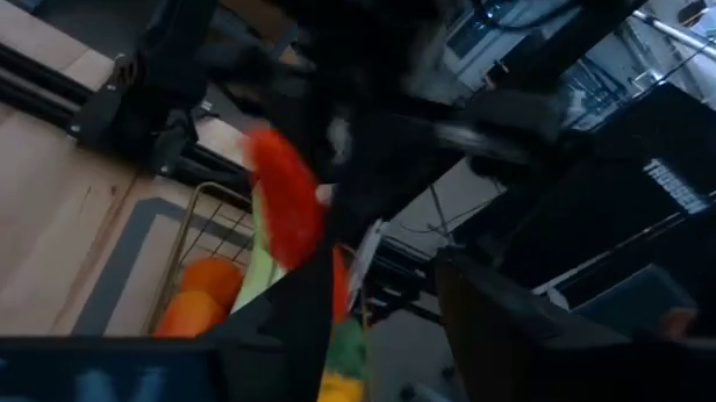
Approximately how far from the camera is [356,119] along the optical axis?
170 mm

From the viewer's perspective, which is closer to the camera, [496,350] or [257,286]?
[496,350]

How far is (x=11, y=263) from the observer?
1.129ft

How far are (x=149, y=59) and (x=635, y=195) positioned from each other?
7.645 ft

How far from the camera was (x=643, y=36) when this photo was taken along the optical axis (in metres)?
4.357

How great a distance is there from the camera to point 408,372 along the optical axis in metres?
1.866

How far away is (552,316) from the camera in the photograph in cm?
6.6

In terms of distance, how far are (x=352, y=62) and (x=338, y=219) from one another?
7.4cm

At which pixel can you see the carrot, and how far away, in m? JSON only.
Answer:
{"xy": [286, 205], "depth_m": 0.177}

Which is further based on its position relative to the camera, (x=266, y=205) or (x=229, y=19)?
(x=229, y=19)

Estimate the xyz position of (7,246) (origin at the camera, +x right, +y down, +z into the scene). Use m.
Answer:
(-0.331, 0.043, 0.349)

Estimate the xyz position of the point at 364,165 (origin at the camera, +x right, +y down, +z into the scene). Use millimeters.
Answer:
(3, -16, 169)

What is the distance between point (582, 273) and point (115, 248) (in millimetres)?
2097

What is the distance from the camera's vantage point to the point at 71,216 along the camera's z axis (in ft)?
1.328

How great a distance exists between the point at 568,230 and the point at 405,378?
4.145 feet

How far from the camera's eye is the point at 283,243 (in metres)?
0.179

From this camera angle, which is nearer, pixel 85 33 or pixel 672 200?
pixel 85 33

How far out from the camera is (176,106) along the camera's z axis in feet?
1.531
